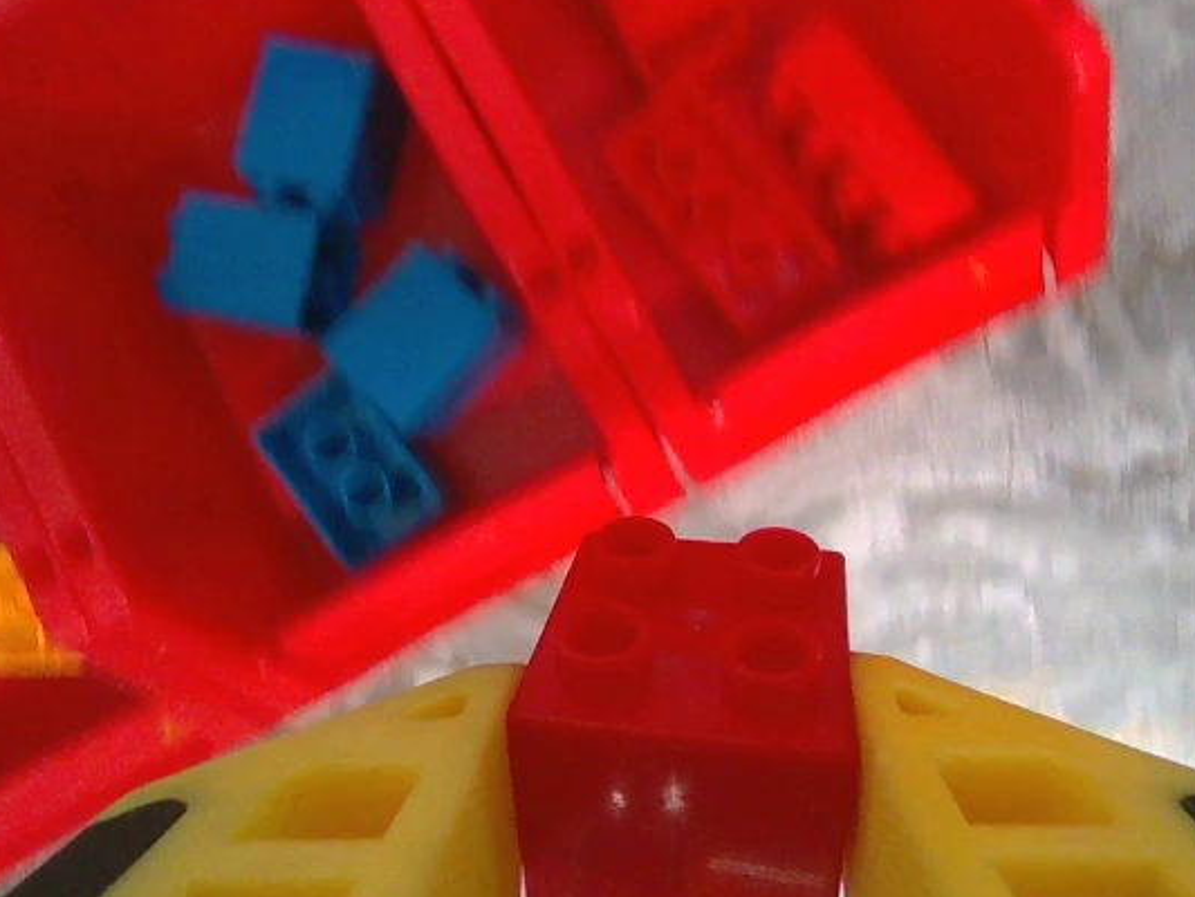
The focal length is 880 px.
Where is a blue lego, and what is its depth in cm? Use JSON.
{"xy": [362, 483], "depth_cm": 23.7}
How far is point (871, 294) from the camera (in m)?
0.21
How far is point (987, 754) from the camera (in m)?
0.07
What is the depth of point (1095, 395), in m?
0.25
